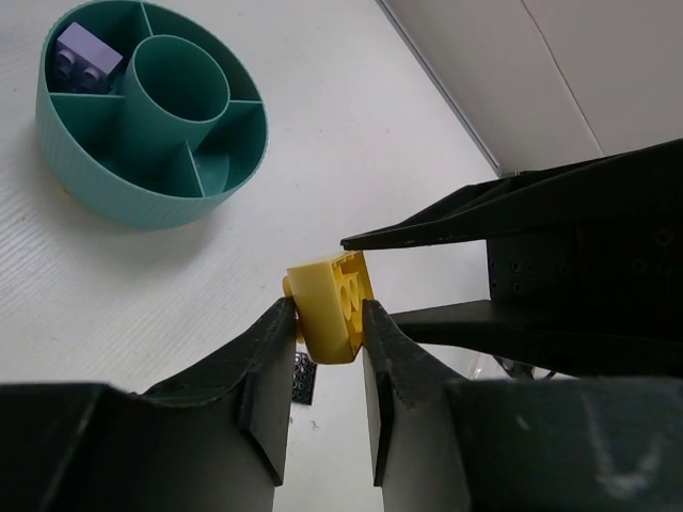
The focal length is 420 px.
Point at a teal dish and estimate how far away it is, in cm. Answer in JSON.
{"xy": [149, 208], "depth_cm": 28.5}
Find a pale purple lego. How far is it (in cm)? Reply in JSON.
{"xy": [83, 56], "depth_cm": 25.7}
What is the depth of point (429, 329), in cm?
16.1
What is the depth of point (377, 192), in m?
0.540
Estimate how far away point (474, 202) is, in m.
0.180
